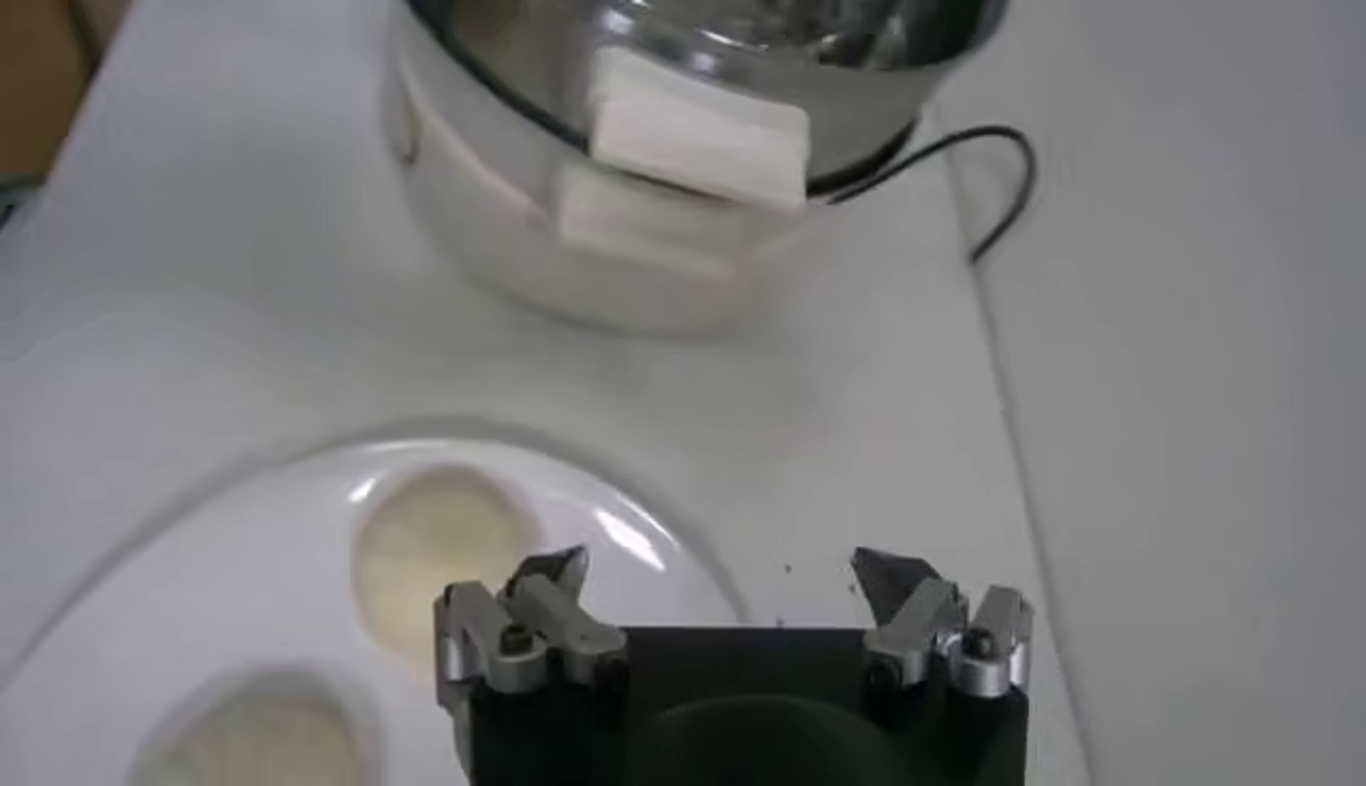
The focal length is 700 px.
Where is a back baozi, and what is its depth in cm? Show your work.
Pixel: (438, 556)
Opposite edges: (370, 628), (492, 483)
Size in pixels = √((492 − 370)² + (628 − 483)²) = 189 px
Real size ≈ 8.7 cm
Depth = focal length × real size / size in pixels = 700 × 8.7 / 189 = 32.2 cm
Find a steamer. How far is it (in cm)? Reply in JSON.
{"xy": [491, 197], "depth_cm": 37.9}
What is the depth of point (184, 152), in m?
0.38
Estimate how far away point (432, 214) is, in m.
0.41
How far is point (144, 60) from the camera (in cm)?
38.9
